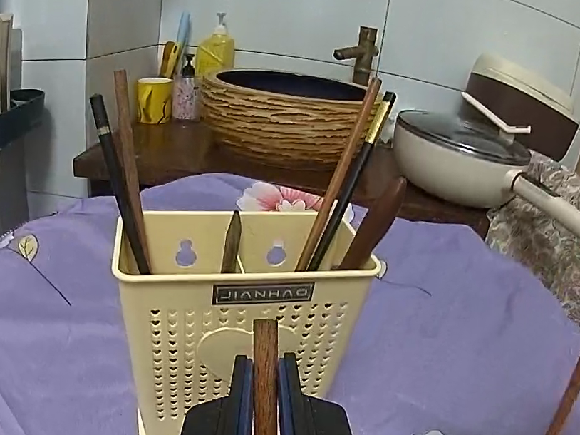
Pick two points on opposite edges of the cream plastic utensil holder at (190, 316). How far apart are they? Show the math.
Actual span ≈ 13.1 cm
Opposite edges: (126, 332), (367, 292)
Apparent span = √((367 − 126)² + (332 − 292)²) = 244 px
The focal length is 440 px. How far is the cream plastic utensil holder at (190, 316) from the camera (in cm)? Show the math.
Depth = focal length × actual span ÷ apparent span = 440 × 13.1 ÷ 244 = 23.6 cm
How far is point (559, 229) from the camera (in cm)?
68.6
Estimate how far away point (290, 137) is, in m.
0.74
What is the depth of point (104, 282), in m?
0.43
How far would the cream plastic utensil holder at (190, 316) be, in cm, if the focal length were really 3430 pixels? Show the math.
Depth = focal length × actual span ÷ apparent span = 3430 × 13.1 ÷ 244 = 184.2 cm
